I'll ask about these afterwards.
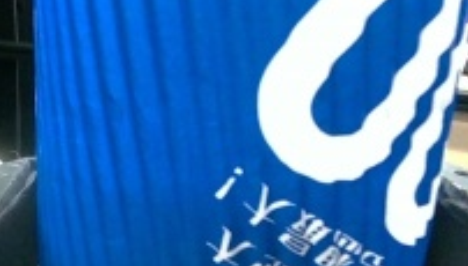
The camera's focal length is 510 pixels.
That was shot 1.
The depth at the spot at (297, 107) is 5.5 cm.
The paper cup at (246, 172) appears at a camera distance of 5.6 cm.
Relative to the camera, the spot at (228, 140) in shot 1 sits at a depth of 5.5 cm.
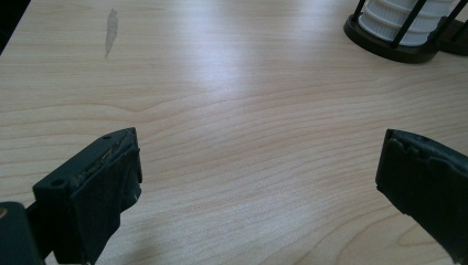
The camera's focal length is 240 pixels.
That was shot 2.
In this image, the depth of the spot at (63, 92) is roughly 16.0 cm.
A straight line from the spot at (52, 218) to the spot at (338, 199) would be 13.0 cm long.
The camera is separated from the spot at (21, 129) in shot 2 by 13.6 cm.
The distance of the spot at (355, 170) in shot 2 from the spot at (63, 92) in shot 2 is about 19.8 cm.
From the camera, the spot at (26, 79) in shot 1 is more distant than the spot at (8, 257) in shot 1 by 117.1 cm.
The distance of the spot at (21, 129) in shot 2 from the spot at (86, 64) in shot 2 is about 6.9 cm.
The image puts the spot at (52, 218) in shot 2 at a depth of 5.4 cm.
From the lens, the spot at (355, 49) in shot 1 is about 5.4 cm away.
